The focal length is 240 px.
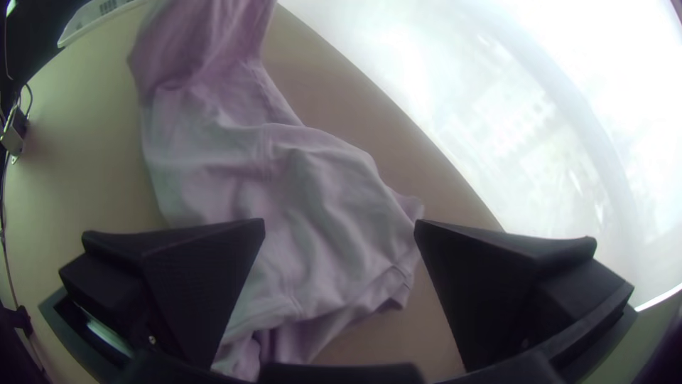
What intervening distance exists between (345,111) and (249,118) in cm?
13.3

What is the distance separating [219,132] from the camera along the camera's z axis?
0.23 metres

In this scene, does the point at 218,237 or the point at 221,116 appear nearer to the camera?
the point at 218,237

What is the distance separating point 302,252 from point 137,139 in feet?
0.83

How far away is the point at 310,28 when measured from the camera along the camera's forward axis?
0.42 metres

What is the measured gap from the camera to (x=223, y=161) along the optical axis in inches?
8.63

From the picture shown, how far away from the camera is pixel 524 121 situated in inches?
15.47

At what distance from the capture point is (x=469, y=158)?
1.763 feet

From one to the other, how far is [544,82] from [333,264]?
18.83 inches

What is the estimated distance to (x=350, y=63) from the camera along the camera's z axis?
39.3cm

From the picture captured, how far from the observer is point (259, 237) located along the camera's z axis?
0.10 meters

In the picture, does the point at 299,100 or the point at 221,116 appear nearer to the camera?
the point at 221,116

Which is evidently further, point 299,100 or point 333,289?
point 299,100

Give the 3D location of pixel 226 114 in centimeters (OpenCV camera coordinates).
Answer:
(-13.5, -5.7, 26.1)

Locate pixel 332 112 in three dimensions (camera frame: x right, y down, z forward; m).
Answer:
(-0.013, -0.068, 0.326)

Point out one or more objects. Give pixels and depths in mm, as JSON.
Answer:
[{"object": "grey cloth t-shirt", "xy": [312, 193], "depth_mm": 222}]

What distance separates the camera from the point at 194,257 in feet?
0.18

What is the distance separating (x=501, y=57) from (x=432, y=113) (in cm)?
22.9
